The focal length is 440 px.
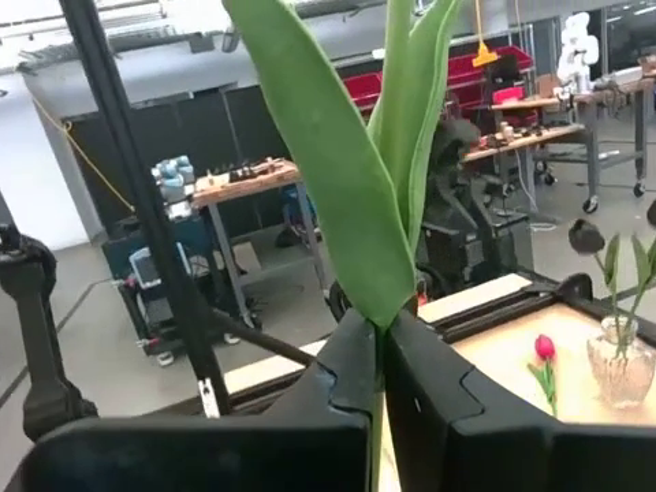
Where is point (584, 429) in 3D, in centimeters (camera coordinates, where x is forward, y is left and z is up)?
(3.4, -2.0, -1.5)

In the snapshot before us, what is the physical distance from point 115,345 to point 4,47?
359.7 cm

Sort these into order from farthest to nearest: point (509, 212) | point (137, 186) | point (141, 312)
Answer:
point (141, 312)
point (509, 212)
point (137, 186)

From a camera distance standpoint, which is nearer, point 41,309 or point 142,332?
point 41,309

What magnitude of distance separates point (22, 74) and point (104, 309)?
9.273 feet

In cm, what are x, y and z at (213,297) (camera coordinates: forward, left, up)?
(299.5, 76.4, -34.4)

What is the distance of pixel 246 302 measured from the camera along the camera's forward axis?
128.36 inches

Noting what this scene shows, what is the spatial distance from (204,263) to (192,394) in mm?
811

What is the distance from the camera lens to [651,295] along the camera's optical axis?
235.7 cm

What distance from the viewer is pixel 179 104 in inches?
185.53

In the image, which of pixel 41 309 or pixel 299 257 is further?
pixel 299 257

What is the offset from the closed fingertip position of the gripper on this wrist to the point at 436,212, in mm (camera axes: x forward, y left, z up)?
(439, -122, 61)

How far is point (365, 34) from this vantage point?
504.2 cm

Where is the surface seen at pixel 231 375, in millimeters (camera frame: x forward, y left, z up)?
(959, 207, -279)

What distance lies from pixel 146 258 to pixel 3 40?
3.68 meters

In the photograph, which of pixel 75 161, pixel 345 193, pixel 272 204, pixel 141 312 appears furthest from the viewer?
pixel 75 161

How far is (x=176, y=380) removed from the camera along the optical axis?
2702 mm

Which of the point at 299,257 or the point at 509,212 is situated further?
the point at 299,257

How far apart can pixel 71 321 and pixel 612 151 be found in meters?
5.10

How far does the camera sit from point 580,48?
10.719 feet

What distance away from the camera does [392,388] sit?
0.284ft

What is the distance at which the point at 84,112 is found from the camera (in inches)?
199.78

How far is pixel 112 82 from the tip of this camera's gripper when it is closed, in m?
0.65

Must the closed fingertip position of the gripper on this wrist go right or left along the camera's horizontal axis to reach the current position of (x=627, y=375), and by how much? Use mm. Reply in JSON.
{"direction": "right", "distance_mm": 409}

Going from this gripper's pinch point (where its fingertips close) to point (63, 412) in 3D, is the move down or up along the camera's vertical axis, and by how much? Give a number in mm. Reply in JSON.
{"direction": "down", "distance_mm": 240}

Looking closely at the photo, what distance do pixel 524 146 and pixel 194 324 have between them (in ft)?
10.78

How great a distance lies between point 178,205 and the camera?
2.75 m
